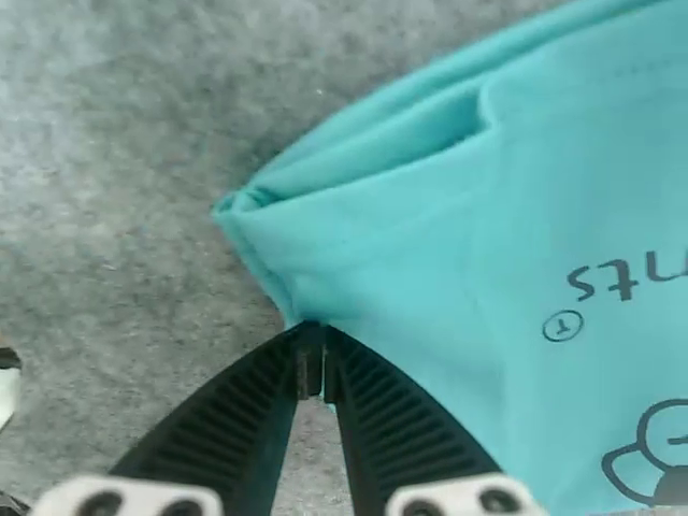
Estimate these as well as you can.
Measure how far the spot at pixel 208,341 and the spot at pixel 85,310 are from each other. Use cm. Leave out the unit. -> 3.8
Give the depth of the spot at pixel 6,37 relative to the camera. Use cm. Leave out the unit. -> 11.3
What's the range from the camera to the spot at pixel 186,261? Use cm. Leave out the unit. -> 14.3
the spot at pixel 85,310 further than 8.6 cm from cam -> yes
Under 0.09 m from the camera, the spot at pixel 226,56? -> no
